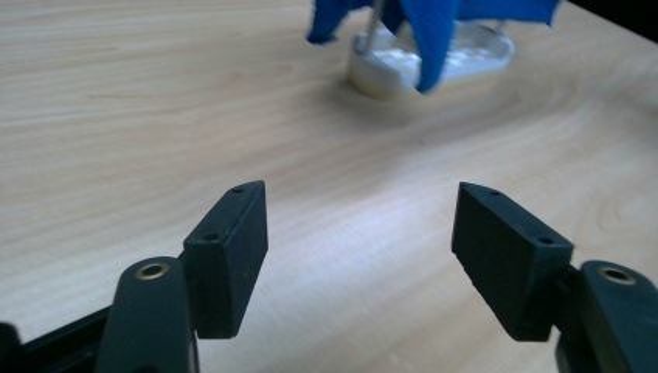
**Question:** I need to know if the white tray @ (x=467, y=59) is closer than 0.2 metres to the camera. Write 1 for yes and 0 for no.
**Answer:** 0

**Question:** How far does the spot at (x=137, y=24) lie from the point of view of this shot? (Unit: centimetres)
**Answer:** 28.2 centimetres

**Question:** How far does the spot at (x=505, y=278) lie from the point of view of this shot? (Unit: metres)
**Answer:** 0.076 metres

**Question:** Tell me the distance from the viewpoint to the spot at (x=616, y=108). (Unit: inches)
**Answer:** 12.5 inches

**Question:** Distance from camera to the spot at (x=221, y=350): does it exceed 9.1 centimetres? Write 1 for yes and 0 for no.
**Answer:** 1

